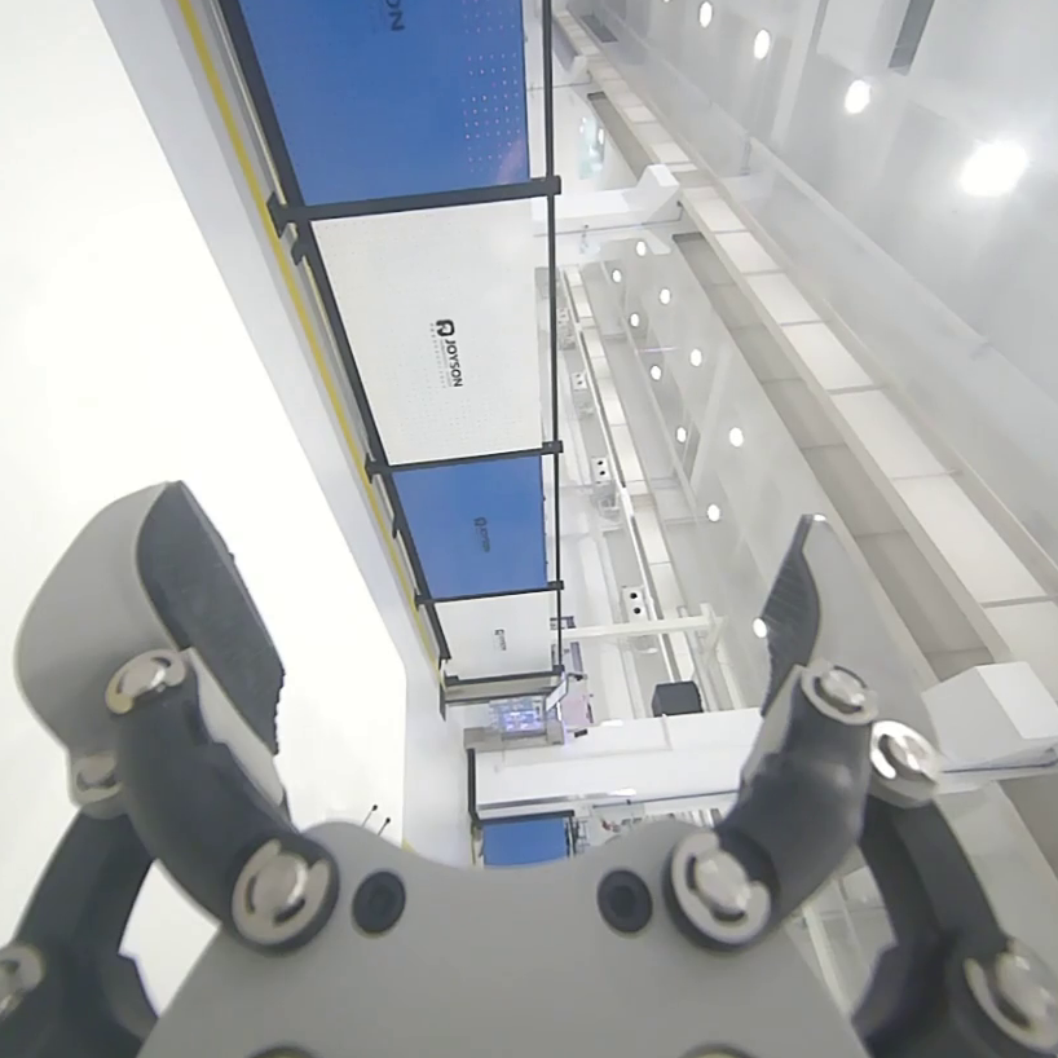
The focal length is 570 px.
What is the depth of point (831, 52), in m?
3.749
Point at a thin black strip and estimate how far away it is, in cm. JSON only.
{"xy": [549, 185], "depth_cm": 165.5}
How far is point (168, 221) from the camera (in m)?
0.367
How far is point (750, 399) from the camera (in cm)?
461.0
